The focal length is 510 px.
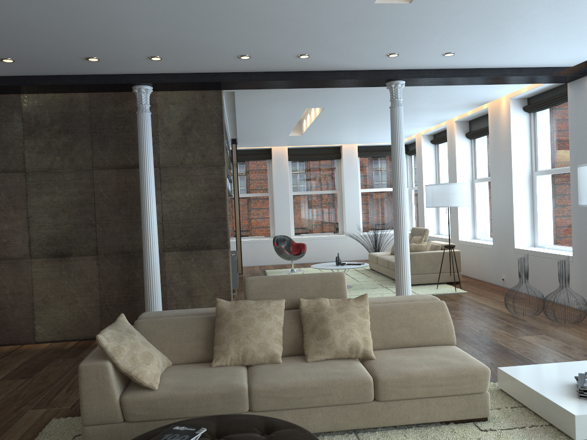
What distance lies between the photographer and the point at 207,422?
2.66m

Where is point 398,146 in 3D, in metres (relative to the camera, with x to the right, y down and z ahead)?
(1.24, -0.87, 6.02)

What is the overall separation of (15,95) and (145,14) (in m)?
2.84

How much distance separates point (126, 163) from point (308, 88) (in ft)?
8.13

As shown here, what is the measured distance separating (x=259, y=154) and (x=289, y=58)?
26.0 ft

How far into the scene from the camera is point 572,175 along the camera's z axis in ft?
21.3

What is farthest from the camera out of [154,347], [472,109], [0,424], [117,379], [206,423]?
[472,109]

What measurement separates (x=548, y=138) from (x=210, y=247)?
5231 mm

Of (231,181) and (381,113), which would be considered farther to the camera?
(231,181)

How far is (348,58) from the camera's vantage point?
210 inches

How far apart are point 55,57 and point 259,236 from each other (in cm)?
872

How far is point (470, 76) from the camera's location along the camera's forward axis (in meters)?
5.95

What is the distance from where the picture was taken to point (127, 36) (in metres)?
4.40

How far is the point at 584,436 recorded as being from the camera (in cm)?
296

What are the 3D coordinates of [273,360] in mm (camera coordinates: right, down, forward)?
(-140, 967, 3493)

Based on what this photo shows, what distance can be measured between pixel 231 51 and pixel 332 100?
9.06 feet

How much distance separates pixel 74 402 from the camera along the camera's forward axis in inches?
158

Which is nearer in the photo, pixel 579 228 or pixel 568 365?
pixel 568 365

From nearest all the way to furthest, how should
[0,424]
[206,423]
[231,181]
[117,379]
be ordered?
[206,423]
[117,379]
[0,424]
[231,181]

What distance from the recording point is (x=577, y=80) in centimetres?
630

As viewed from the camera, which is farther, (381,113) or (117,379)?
(381,113)

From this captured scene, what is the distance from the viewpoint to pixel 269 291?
12.6 ft

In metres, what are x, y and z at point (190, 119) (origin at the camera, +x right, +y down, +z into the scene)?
(-1.23, -1.20, 6.05)
